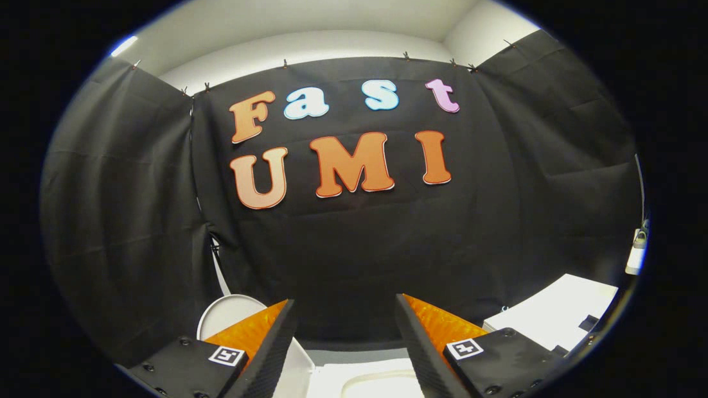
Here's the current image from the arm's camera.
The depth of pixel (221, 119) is 1.024 meters.
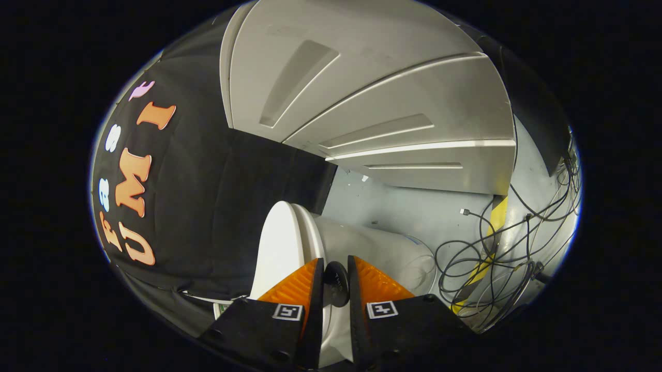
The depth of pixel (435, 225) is 0.356 meters.
